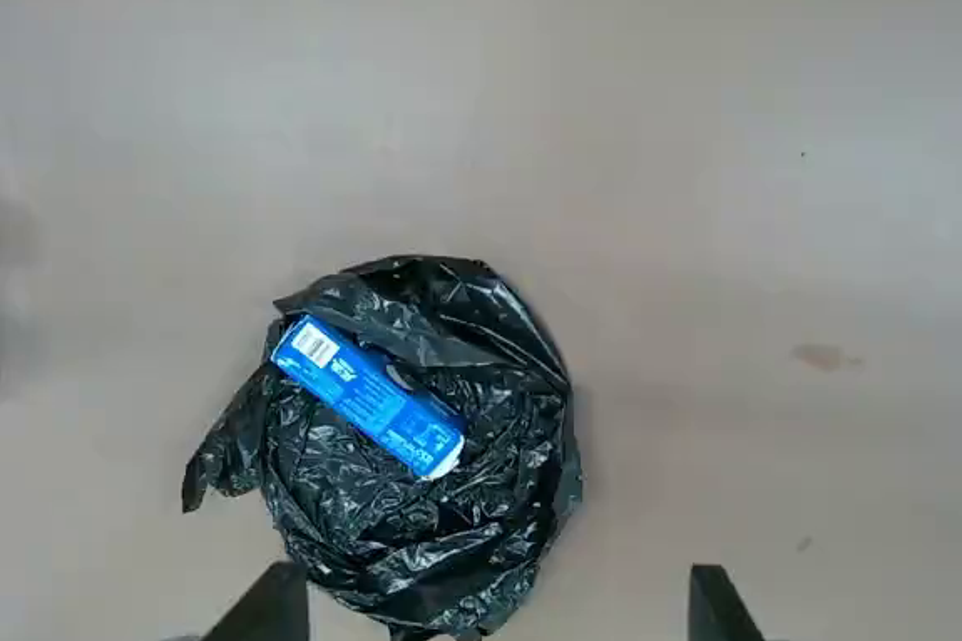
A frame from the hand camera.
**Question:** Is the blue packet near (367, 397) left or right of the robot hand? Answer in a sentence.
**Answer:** To reach the blue packet near (367, 397), the hand has to go left.

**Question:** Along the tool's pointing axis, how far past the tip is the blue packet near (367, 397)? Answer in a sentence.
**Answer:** Depth-wise, along the approach, the blue packet near (367, 397) lies in front of the fingers by 41.5 centimeters.

